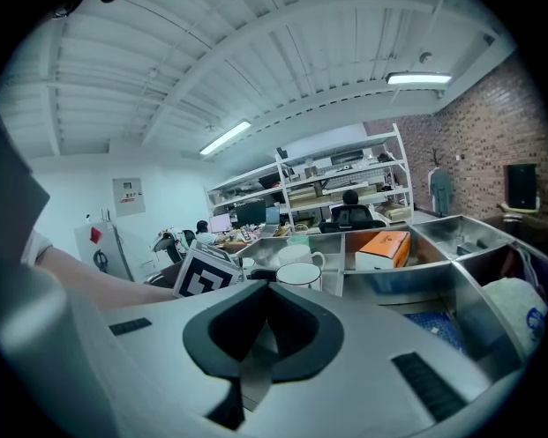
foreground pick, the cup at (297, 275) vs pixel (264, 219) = The cup at (297, 275)
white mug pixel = (299, 254)
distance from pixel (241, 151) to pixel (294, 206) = 6.8 ft
